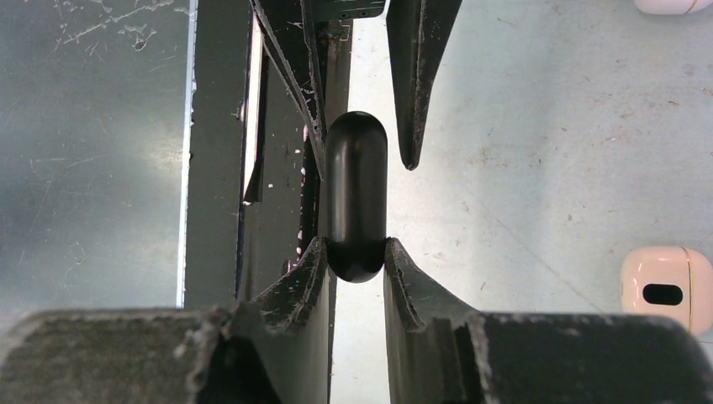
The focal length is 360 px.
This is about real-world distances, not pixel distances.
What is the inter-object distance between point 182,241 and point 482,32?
0.314 m

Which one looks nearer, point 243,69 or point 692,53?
point 692,53

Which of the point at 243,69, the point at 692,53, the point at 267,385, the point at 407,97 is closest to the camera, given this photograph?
the point at 267,385

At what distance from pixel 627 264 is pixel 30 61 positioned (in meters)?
0.603

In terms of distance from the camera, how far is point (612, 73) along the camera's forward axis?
0.236 metres

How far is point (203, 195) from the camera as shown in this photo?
334mm

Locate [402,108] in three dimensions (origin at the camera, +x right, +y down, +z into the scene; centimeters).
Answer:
(1.8, -4.0, 15.5)

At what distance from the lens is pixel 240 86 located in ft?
1.045

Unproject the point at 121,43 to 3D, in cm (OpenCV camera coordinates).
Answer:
(-24.1, -16.1, 36.2)

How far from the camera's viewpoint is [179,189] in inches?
13.48

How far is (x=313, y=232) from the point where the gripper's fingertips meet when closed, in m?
0.166

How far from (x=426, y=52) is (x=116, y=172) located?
361 mm

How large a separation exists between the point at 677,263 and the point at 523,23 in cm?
18.1

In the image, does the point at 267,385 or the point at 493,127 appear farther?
the point at 493,127

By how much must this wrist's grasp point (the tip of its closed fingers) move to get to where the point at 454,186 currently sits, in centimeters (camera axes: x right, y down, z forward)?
(7.1, -3.0, 11.9)

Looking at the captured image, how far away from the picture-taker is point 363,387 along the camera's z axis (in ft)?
0.966

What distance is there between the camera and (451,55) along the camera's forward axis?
10.53 inches

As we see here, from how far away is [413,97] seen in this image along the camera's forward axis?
0.472 ft

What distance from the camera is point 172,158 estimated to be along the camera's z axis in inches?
13.55

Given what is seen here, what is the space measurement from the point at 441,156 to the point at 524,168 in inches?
2.29

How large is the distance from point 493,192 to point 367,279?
0.158 m

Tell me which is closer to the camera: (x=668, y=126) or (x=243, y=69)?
(x=668, y=126)

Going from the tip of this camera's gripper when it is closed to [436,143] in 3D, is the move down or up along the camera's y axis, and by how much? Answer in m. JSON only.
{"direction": "up", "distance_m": 0.062}

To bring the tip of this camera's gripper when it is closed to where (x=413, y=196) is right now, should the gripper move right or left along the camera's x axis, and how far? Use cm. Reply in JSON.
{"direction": "right", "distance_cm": 4.2}

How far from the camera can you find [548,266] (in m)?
0.250

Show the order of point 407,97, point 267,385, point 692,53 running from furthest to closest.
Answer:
1. point 692,53
2. point 407,97
3. point 267,385

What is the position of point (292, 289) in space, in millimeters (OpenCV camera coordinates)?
(-17, 22, 93)
